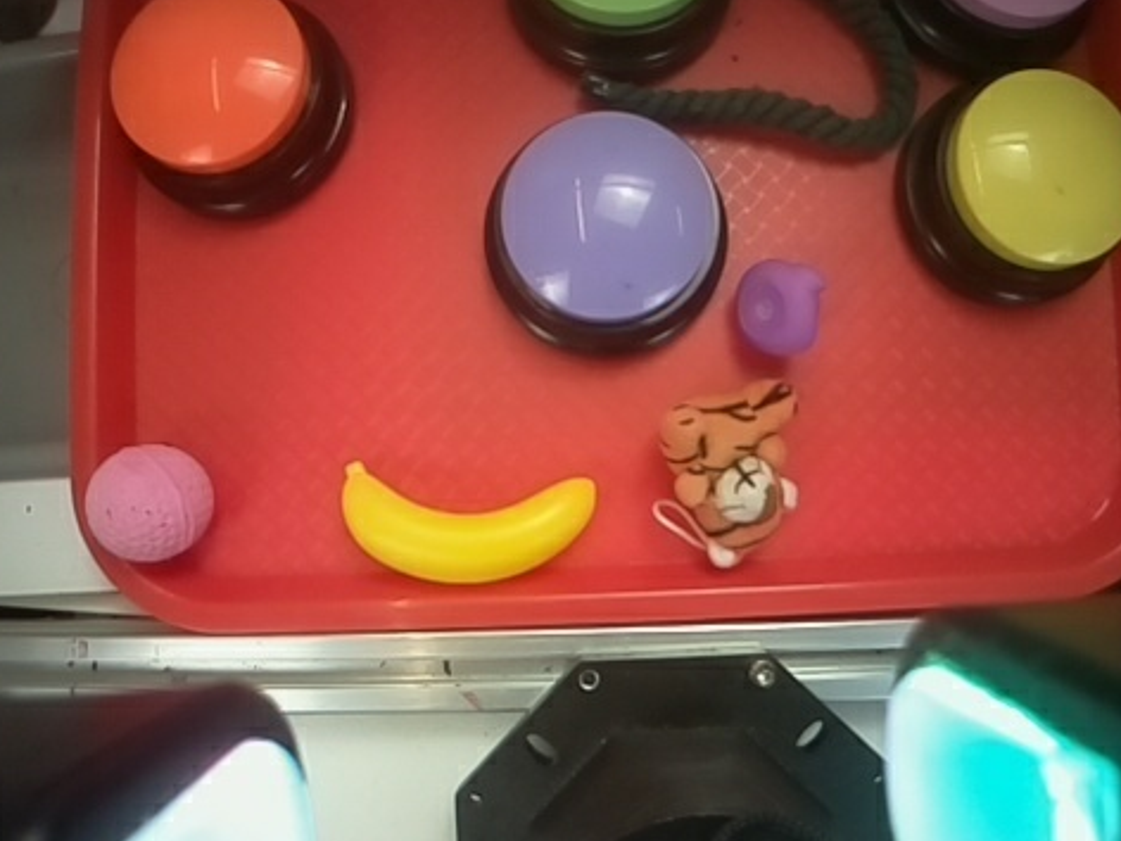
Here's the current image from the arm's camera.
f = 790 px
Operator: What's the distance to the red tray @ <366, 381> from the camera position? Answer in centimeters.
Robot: About 29.9cm
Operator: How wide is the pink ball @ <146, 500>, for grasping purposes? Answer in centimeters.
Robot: About 4.3cm
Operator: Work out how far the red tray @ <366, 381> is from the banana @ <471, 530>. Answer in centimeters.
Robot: About 7.4cm
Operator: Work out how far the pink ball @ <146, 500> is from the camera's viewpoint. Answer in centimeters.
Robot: About 26.6cm
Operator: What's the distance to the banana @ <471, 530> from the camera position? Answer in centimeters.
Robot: About 27.7cm
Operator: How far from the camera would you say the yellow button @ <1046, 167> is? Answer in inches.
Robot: About 10.8in
